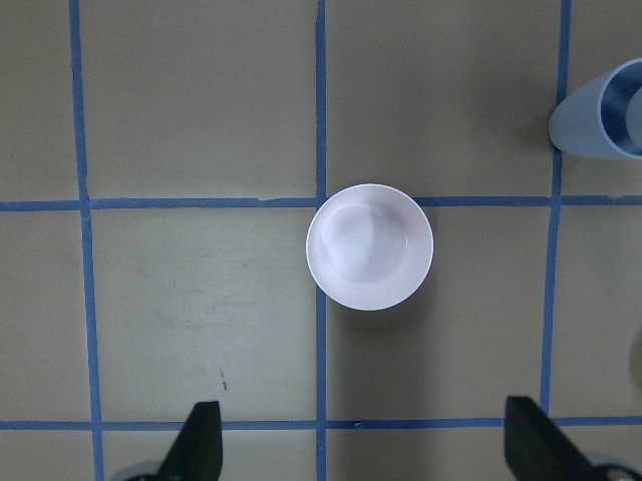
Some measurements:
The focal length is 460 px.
Is the cup located at 368,245 on the left or right of the gripper as seen in the photo?
[A] right
[B] left

[A]

How far does the arm still need to advance before the fingertips are even with the cup located at 368,245?
[A] 0.317 m
[B] 1.293 m
[C] 0.640 m
[D] 2.609 m

[A]

